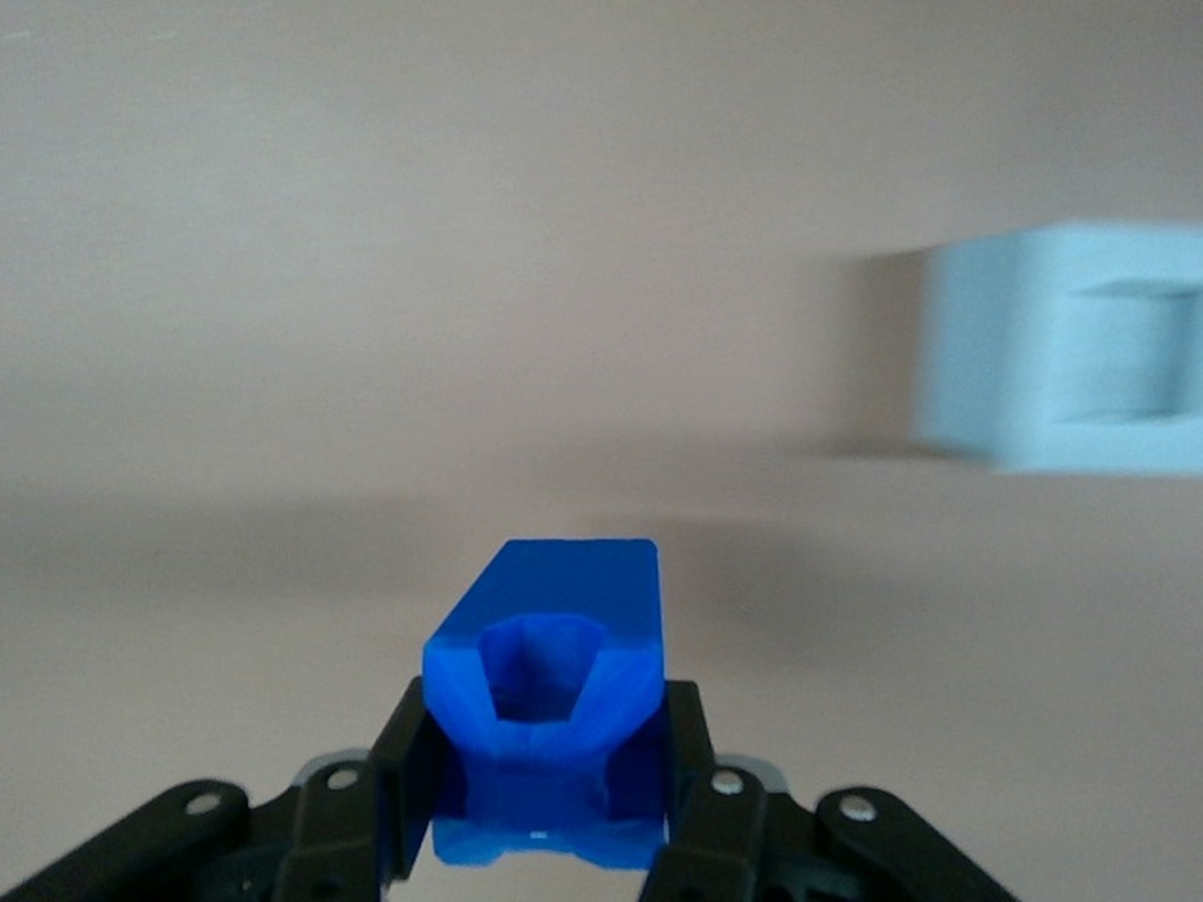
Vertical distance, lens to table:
337mm
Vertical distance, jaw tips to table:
192mm
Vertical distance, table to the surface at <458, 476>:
0mm
